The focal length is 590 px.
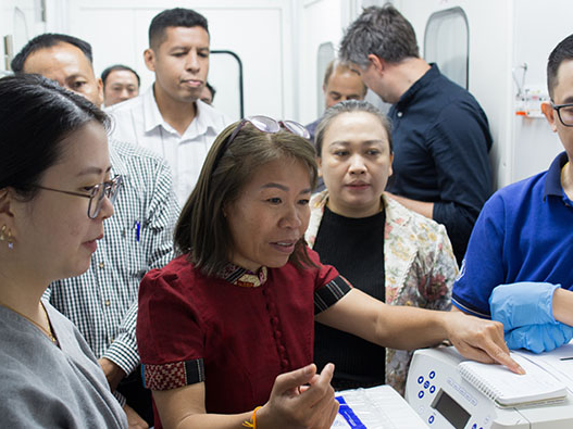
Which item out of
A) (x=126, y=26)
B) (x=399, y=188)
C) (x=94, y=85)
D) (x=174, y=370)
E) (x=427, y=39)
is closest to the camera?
(x=174, y=370)

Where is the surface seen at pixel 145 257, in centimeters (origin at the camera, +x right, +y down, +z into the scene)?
(-44, 13, 182)

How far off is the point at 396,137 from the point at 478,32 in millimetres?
621

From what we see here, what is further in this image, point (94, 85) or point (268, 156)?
point (94, 85)

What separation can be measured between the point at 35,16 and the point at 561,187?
310 centimetres

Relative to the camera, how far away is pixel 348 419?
3.88 ft

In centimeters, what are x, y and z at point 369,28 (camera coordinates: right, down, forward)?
(39, -87, 278)

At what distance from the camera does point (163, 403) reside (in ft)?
3.72

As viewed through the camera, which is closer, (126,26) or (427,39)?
(427,39)

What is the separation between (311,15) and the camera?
4.79 meters

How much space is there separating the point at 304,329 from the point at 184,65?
167 cm

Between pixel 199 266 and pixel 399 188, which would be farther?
pixel 399 188

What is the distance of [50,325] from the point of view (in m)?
1.06

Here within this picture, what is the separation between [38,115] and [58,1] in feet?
12.8

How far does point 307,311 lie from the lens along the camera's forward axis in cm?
137

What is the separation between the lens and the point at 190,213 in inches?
52.3

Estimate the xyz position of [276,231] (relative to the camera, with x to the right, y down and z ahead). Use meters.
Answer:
(-0.02, 0.04, 1.24)

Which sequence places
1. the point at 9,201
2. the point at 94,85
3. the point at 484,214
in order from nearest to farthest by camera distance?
the point at 9,201 < the point at 484,214 < the point at 94,85

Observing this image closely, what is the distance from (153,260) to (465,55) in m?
1.89

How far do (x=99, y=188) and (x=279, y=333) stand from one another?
52 centimetres

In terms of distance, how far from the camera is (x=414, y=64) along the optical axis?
2740 millimetres

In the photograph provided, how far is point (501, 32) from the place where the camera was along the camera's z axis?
2.51 meters

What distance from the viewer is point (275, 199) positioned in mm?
1257
